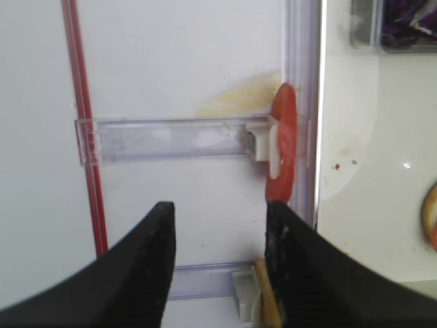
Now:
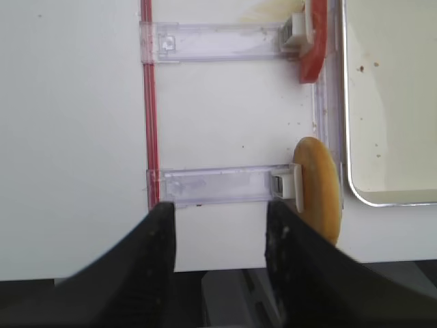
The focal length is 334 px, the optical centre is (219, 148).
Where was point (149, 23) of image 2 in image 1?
[88, 120]
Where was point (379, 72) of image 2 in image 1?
[356, 169]
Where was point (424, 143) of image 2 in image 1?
[395, 239]
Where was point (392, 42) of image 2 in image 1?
[375, 136]
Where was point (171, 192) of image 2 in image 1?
hidden
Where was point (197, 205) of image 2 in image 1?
hidden
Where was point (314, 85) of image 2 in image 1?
hidden
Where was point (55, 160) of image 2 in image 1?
out of view
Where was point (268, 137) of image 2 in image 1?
[230, 236]
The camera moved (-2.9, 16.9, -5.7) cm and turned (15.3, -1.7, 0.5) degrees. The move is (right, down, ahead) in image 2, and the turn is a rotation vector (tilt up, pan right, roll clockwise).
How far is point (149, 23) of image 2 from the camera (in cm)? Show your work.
Same point in image 1: (88, 120)
Lens distortion: small
Corrected for the turn = (88, 120) rotated by (-15.3, 1.7, -0.5) degrees = (98, 211)
Shift in y = 211 - 23 = 188 px
Pixels from centre = 211 - 148 = 63 px
Depth = (focal length * move down - pixels from centre * move ahead) / shift = (334 * 16.9 - 63 * (-5.7)) / 188 = (5644.6 - (-359.1)) / 188 = 6003.7 / 188 = 31.9 cm
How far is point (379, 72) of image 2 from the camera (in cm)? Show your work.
Same point in image 1: (356, 169)
Lens distortion: small
Corrected for the turn = (356, 169) rotated by (-15.3, 1.7, -0.5) degrees = (376, 262)
Shift in y = 262 - 72 = 190 px
Pixels from centre = 262 - 148 = 114 px
Depth = (focal length * move down - pixels from centre * move ahead) / shift = (334 * 16.9 - 114 * (-5.7)) / 190 = (5644.6 - (-649.8)) / 190 = 6294.4 / 190 = 33.1 cm
